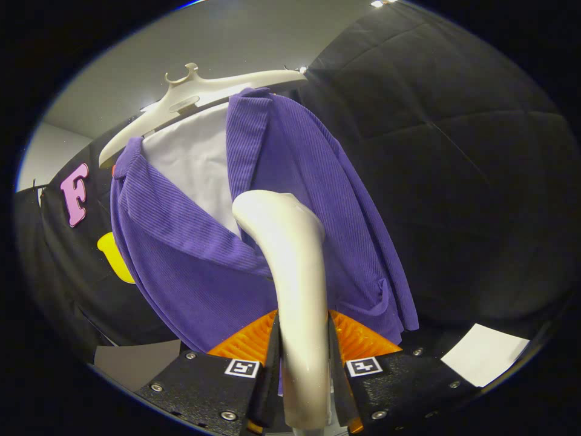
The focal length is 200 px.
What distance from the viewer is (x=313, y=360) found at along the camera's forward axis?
0.084 m

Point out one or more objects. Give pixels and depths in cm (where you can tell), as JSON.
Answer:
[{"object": "booth wall", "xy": [453, 152], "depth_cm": 40.1}, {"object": "smooth white panel", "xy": [193, 163], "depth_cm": 22.0}, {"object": "patch pocket", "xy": [377, 300], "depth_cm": 24.4}, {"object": "pale plastic hanger", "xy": [193, 97]}, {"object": "purple jacket", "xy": [193, 266], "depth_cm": 21.6}, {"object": "flat white sheet", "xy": [483, 354]}]

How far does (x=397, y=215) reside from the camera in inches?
27.62

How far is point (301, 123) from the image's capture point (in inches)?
8.60

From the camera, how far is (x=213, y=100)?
8.84 inches

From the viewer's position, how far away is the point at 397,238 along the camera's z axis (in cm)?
73.3

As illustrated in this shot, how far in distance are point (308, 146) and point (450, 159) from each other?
504 millimetres

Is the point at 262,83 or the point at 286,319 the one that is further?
the point at 262,83

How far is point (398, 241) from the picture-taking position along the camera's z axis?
0.735 m

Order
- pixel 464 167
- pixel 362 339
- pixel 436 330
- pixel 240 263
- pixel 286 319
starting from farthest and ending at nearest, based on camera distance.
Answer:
1. pixel 436 330
2. pixel 464 167
3. pixel 240 263
4. pixel 286 319
5. pixel 362 339

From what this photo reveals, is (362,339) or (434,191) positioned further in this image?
(434,191)

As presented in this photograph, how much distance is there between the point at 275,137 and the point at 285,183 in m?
0.063

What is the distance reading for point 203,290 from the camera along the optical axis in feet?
0.723

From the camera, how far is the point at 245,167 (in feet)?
0.677

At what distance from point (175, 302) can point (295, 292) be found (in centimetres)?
20.8

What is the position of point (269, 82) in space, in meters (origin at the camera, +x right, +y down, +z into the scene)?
(-0.038, -0.248, 0.244)

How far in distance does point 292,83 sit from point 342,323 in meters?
0.374

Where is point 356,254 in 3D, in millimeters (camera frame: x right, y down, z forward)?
(82, 52, 235)
